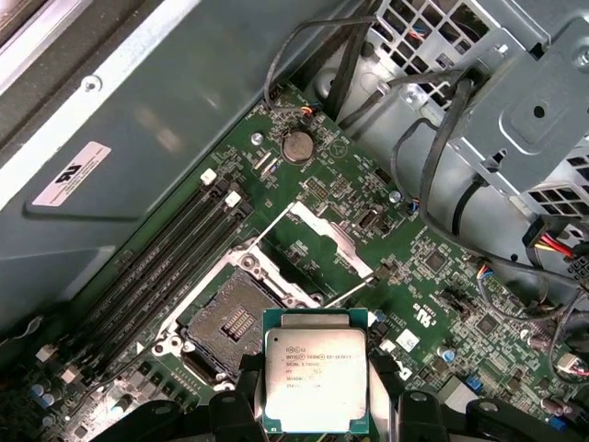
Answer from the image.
Which one is more distant from the lens: pixel x=184, y=421 or the cpu cover at x=329, y=231?
The cpu cover at x=329, y=231.

How far is pixel x=124, y=297 from where the picture was taken? Answer in centimetres. Round it. Write numbers in words.
Twenty-three centimetres.

Pixel x=458, y=179 is how far from the camera? Answer in centimetres. Round it. Write numbers in words.
Twenty-six centimetres.

Pixel x=202, y=51 is how far from pixel x=184, y=421? Answer in centimetres. Round it. Write numbers in words.
Thirteen centimetres.

Depth to pixel x=202, y=51, please. Answer in centimetres. Round it. Write numbers in words.
Fourteen centimetres.

Depth of pixel x=150, y=355 from the viewer? Answer in centimetres. Round it. Write numbers in words.
Twenty-four centimetres.

I want the one farther from the camera, pixel x=490, y=15 or pixel x=287, y=342.
Pixel x=490, y=15.

need distance pixel x=490, y=15 to the cpu cover at x=329, y=231
Answer in centimetres. Round it. Write numbers in words.
Fifteen centimetres.

